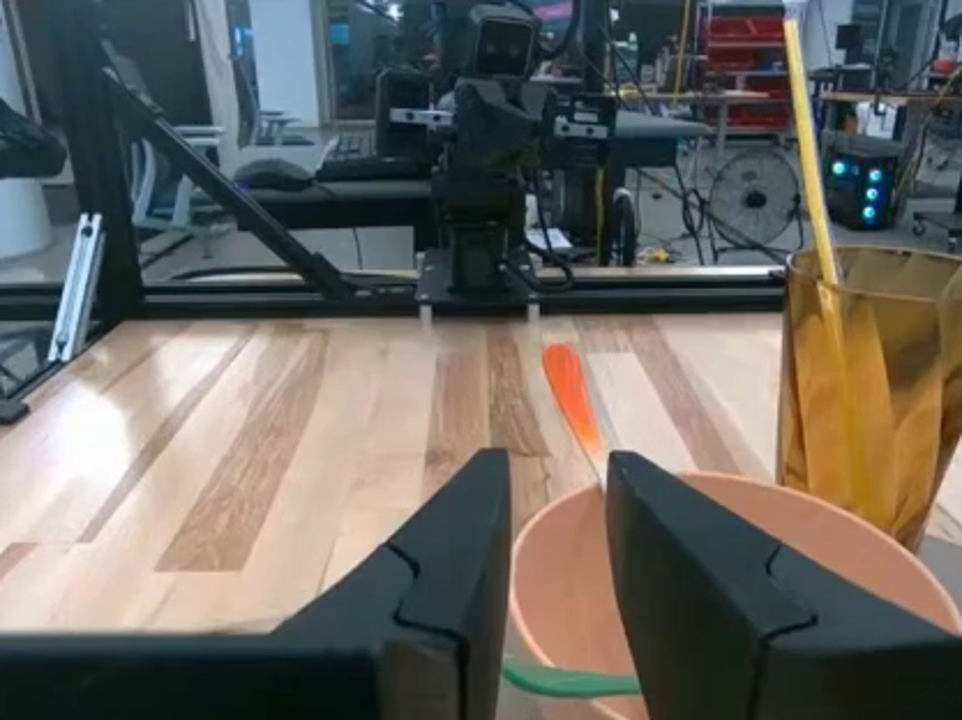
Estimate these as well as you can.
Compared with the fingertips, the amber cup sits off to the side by 5.8 inches right.
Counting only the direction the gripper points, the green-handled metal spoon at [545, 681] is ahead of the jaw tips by 2.9 inches.
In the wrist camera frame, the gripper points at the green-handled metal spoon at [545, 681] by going down.
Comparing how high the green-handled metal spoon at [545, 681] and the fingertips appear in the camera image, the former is lower.
